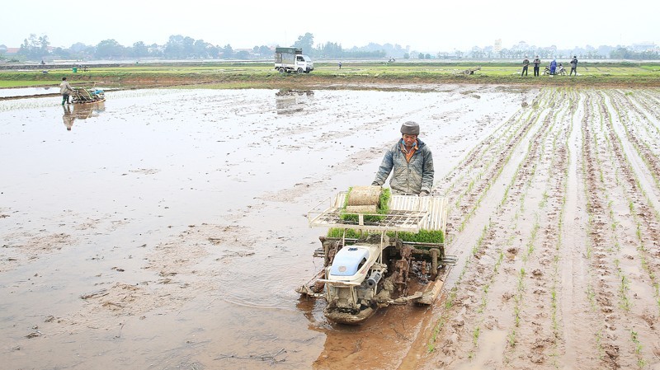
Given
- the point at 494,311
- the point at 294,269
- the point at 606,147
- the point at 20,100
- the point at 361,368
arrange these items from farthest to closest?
the point at 20,100, the point at 606,147, the point at 294,269, the point at 494,311, the point at 361,368

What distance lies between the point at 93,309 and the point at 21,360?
3.75 feet

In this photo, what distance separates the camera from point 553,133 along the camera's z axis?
18.5 meters

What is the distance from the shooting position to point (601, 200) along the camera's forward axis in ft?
35.3

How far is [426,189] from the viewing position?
25.7 ft

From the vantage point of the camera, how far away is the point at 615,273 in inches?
294

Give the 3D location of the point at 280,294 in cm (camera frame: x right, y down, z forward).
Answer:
(-62, 138, 727)

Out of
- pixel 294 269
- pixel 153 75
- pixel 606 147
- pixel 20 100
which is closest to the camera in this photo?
pixel 294 269

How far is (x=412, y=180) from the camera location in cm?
809

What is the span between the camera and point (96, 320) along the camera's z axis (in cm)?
665

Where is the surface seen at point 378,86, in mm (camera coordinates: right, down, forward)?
(3465, -7107, 41500)

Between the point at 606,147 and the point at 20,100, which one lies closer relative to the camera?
the point at 606,147

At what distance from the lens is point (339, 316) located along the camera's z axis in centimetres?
613

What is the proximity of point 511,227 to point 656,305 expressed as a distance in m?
3.06

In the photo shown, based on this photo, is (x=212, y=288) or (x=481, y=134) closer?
(x=212, y=288)

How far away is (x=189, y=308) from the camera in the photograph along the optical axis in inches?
273

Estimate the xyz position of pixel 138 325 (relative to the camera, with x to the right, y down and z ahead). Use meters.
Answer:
(-2.16, 1.59, 6.51)

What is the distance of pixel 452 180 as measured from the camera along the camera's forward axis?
1275cm

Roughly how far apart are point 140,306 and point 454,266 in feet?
13.6

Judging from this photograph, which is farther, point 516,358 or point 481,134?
point 481,134

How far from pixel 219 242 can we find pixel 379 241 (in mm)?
3156

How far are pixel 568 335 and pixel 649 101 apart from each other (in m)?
25.5

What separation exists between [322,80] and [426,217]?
39.8 m
